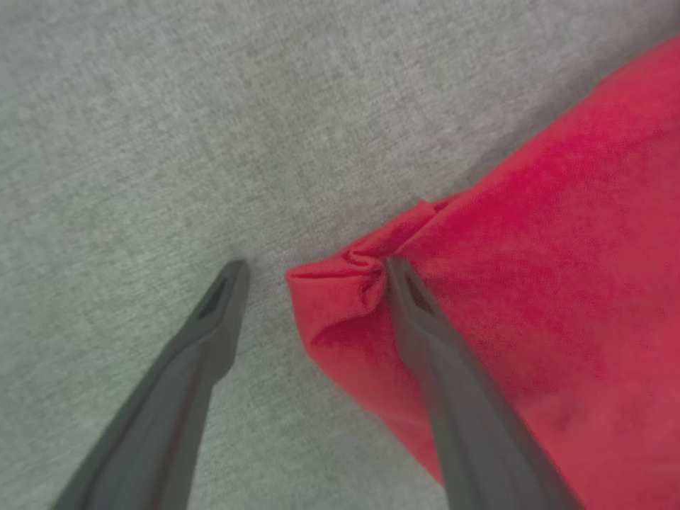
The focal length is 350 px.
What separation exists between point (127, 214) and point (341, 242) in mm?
60

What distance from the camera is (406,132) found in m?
0.098

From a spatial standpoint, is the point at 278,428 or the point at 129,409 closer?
the point at 129,409

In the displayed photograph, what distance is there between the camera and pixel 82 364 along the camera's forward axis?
99 millimetres

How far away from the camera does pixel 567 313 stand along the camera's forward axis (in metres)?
0.108

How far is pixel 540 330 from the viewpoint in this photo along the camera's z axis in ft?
0.355

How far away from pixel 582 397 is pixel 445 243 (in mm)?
67

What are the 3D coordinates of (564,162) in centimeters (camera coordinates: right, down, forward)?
(6.5, -2.7, 10.0)

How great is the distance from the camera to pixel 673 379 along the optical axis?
0.108 metres

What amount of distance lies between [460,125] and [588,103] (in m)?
0.038

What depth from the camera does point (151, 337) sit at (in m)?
0.099

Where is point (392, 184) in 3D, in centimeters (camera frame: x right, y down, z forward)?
(1.5, -2.0, 9.9)

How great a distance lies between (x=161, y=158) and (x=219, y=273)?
0.118 feet

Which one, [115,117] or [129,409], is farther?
[115,117]

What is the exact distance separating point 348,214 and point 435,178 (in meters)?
0.027

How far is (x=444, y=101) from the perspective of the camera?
0.319ft

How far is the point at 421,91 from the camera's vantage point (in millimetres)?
97

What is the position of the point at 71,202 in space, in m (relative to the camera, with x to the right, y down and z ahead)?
(-0.075, -0.015, 0.093)

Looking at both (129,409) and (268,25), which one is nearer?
(129,409)

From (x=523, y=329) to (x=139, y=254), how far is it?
11.6 cm

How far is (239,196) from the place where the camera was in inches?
3.79
